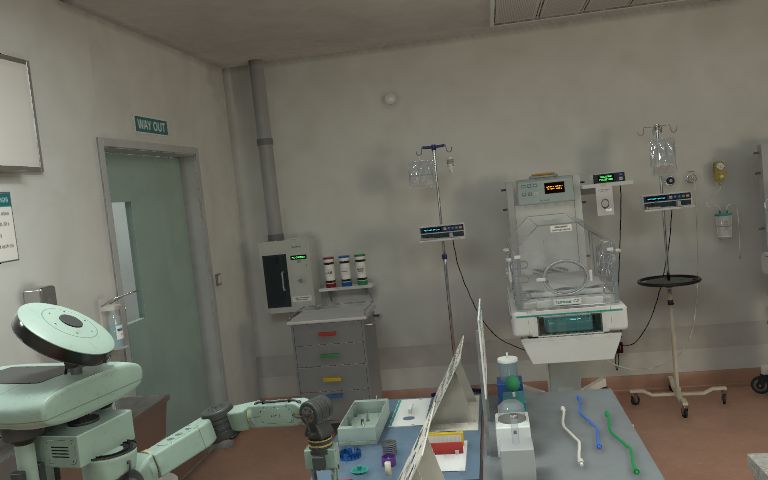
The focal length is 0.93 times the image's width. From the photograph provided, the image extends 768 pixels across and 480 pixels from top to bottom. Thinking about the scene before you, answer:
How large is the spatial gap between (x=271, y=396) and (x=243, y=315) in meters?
0.735

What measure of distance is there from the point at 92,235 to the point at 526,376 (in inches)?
132.68

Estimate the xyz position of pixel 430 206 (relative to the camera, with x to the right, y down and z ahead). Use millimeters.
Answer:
(358, -258, 5497)

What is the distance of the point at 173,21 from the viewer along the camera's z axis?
411.2cm

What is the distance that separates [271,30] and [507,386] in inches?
116.65

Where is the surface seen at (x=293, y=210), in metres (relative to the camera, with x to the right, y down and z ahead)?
(-0.717, -0.234, 5.656)

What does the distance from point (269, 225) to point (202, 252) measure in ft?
2.234

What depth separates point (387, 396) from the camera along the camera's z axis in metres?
5.667

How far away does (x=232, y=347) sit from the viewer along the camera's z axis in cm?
531.8

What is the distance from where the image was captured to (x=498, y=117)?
536.8cm

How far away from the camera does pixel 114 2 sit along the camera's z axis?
11.924 feet

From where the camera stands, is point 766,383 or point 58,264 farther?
point 766,383

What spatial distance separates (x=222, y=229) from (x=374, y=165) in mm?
1255

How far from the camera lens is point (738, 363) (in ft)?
17.276

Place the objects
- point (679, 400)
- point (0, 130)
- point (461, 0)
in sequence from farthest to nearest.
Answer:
point (679, 400), point (461, 0), point (0, 130)

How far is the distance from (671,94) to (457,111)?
1.549 meters

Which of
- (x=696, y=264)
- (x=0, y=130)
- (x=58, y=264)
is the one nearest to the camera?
(x=0, y=130)

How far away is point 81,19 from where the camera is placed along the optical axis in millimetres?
3689

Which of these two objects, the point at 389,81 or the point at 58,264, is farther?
the point at 389,81

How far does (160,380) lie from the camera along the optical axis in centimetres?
439.1

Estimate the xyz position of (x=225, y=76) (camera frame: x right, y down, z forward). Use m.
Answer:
(-1.254, -1.293, 5.645)

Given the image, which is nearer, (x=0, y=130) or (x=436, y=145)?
(x=0, y=130)

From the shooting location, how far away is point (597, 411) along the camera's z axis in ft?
8.774
